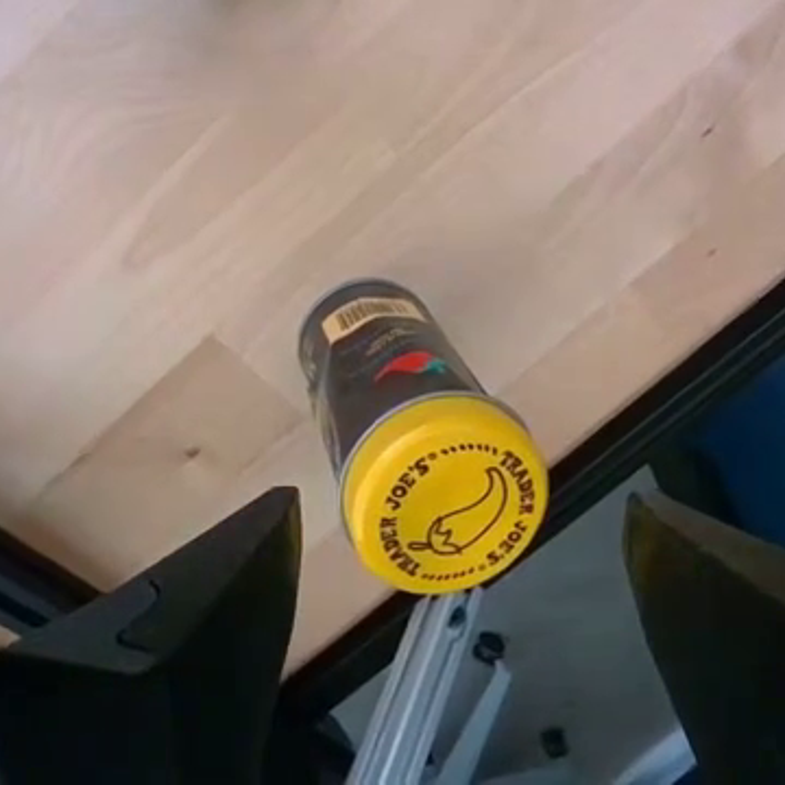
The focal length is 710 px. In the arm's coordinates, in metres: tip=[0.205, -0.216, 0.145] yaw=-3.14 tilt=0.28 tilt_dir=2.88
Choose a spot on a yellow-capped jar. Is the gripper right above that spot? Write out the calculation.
Yellow-capped jar: at (411, 439)
Where the gripper would land: (291, 276)
Error right in the image ≈ 0.008 m
Error up in the image ≈ -0.010 m
Image right, in the arm's axes = (cos(yaw), sin(yaw)) = (cos(-3.14), sin(-3.14)) = (-1.000, -0.002)
Image up, in the arm's axes = (-sin(yaw), cos(yaw)) = (0.002, -1.000)
Move = error right × image right + error up × image up = 0.008 × (-1.000, -0.002) + (-0.010) × (0.002, -1.000) = (-0.008, 0.010) m
Goal = tip + move = (0.205, -0.216) + (-0.008, 0.010) = (0.197, -0.206) m
Distance to move = √((-0.008)² + 0.010²) = 0.013 m
Lined up (within 0.02 m)? 0.013 < 0.02, so yes
